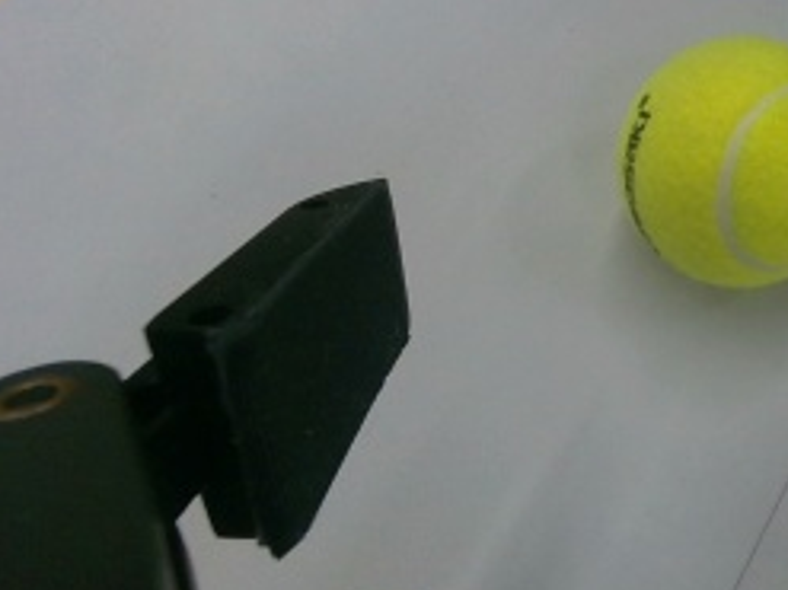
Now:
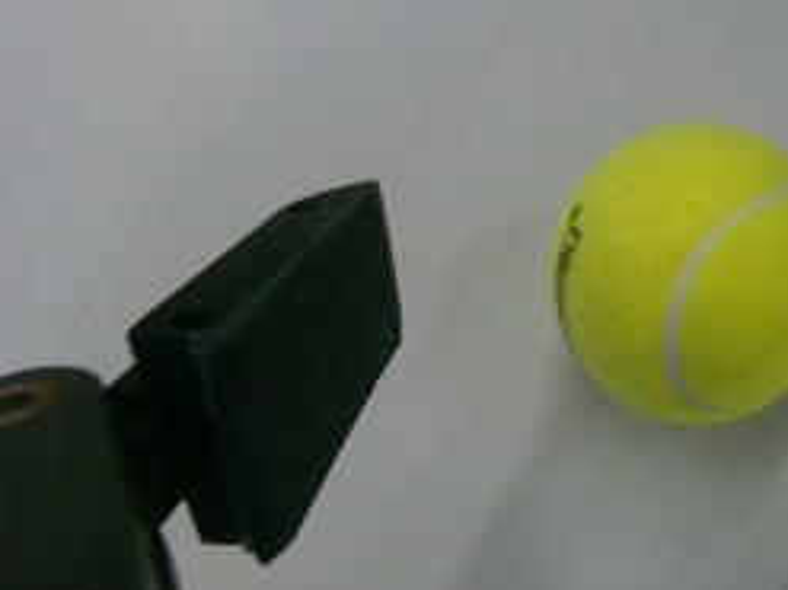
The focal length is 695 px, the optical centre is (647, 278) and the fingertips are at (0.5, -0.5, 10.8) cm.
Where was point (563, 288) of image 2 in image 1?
[633, 162]
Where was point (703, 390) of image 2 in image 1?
[749, 237]
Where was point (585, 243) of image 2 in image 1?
[654, 120]
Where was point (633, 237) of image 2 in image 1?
[695, 110]
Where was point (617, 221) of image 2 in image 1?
[682, 99]
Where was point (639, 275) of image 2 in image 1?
[701, 138]
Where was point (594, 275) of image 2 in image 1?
[663, 142]
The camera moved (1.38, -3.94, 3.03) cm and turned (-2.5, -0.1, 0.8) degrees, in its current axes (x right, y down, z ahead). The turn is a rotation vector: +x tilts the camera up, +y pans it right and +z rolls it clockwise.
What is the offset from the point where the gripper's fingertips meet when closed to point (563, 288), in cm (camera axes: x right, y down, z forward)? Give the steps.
Same point in image 1: (633, 162)
Lens distortion: small
Without the rotation = (633, 162) rotated by (2.5, 0.1, -0.8) degrees = (632, 131)
Shift in y = 131 − 288 = -157 px
Pixels from centre = 131 − 278 = -147 px
Depth = (focal length × move down − pixels from centre × move ahead) ÷ shift = (695 × (-3.94) − (-147) × 3.03) ÷ (-157) = (-2738.3 − (-445.41)) ÷ (-157) = -2292.89 ÷ (-157) = 14.6 cm
Right of the camera = (x − centre x) × depth ÷ focal length = (563 − 647) × 14.6 ÷ 695 = -1.8 cm
Down from the camera = (y − centre y) × depth ÷ focal length = (288 − 278) × 14.6 ÷ 695 = 0.2 cm
From the fingertips = (right, down, depth) − fingertips = (-1.8, 0.2, 14.6) − (0.5, -0.5, 10.8) = (-2.3, 0.7, 3.8) cm
Is that point where the fingertips would close? no
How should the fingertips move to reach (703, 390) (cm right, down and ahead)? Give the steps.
Same point in image 1: (749, 237)
Lens distortion: small
Without the rotation = (749, 237) rotated by (2.5, 0.1, -0.8) degrees = (750, 205)
Shift in y = 205 − 390 = -185 px
Pixels from centre = 205 − 278 = -73 px
Depth = (focal length × move down − pixels from centre × move ahead) ÷ shift = (695 × (-3.94) − (-73) × 3.03) ÷ (-185) = (-2738.3 − (-221.19)) ÷ (-185) = -2517.11 ÷ (-185) = 13.6 cm
Right of the camera = (x − centre x) × depth ÷ focal length = (703 − 647) × 13.6 ÷ 695 = 1.1 cm
Down from the camera = (y − centre y) × depth ÷ focal length = (390 − 278) × 13.6 ÷ 695 = 2.2 cm
From the fingertips = (right, down, depth) − fingertips = (1.1, 2.2, 13.6) − (0.5, -0.5, 10.8) = (0.6, 2.7, 2.8) cm
Is that point where the fingertips would close? no
